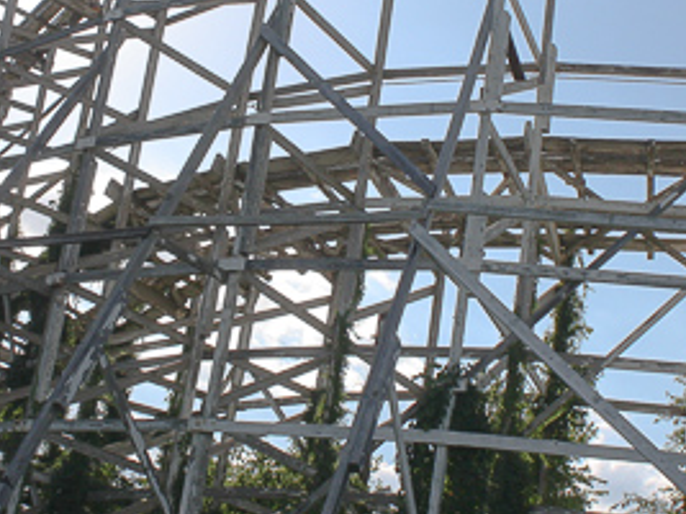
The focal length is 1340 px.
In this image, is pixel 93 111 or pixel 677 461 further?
pixel 93 111

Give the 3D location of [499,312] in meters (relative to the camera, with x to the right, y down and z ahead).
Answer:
(1.10, 0.39, 9.49)

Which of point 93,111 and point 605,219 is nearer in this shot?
point 605,219

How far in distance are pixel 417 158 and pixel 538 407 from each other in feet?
11.7

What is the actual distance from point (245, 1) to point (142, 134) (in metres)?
2.10

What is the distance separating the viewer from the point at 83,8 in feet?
57.4

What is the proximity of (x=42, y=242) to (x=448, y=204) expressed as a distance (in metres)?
3.66

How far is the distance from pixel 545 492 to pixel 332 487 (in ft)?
18.2

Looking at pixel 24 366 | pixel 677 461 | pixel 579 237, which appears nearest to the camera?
pixel 677 461

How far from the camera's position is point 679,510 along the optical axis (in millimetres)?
12580

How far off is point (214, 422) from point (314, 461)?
1.33m

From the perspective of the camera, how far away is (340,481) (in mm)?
8748

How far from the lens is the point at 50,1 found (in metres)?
17.7

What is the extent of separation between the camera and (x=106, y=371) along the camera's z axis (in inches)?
446

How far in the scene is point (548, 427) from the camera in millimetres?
14552

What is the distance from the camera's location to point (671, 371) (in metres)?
13.5

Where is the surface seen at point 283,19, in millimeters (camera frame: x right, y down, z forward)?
(-535, -2144, 11948)

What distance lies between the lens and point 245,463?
22.8m

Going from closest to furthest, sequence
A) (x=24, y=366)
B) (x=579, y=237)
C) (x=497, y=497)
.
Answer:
(x=497, y=497) → (x=24, y=366) → (x=579, y=237)

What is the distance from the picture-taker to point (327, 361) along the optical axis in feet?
43.3

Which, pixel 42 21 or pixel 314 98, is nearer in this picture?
pixel 314 98

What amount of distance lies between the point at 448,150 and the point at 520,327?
1.64 m

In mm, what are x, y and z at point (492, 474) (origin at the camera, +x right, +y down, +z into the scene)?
(1257, 1832, 11478)
